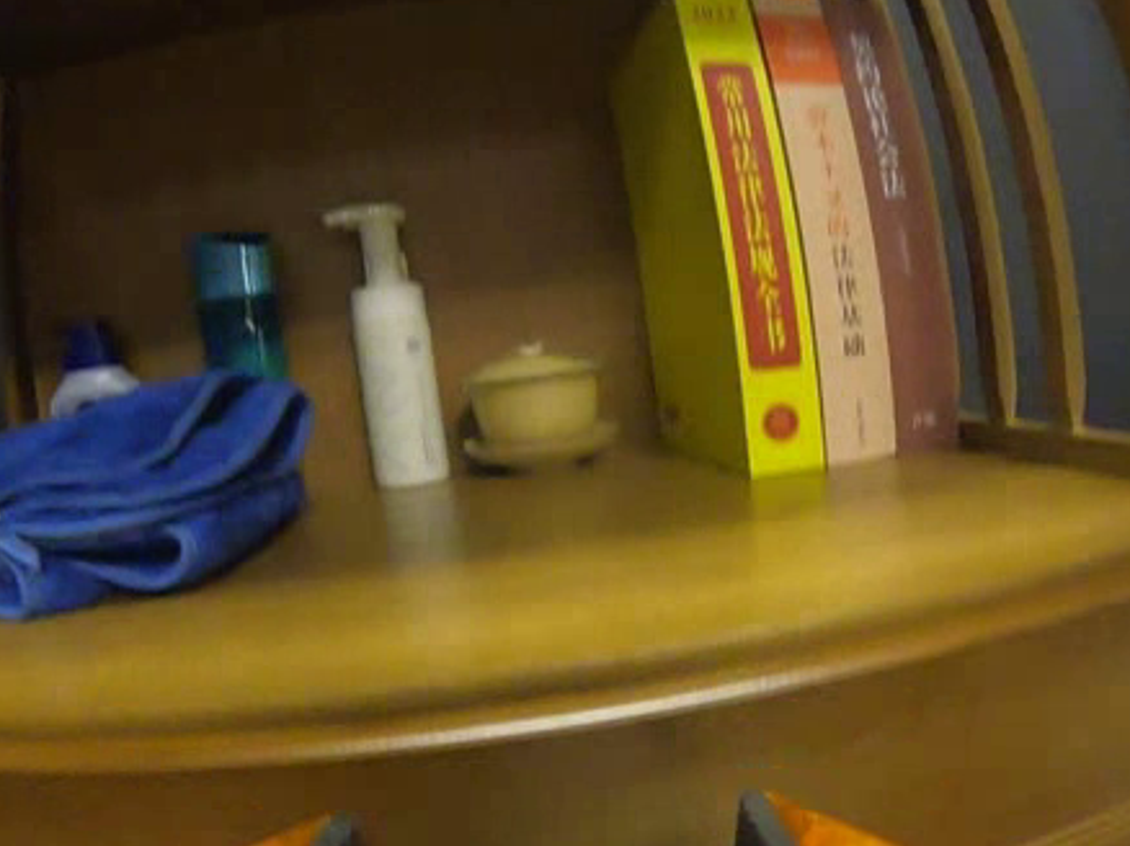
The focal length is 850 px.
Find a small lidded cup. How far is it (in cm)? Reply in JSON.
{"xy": [532, 401], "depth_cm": 50.0}
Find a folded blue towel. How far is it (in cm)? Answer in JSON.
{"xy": [94, 501], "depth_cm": 30.5}
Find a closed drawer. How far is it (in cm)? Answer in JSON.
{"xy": [563, 821], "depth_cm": 17.7}
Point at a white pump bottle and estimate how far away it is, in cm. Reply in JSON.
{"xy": [398, 352], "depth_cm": 52.4}
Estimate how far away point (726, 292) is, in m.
0.414
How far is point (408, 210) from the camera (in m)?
0.546
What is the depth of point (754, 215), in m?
0.401
